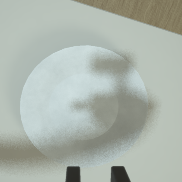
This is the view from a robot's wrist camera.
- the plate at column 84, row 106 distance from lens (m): 0.358
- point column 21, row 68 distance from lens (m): 0.335
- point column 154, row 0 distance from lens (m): 1.090
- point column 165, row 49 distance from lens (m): 0.352
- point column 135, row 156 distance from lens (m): 0.397
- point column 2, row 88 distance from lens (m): 0.340
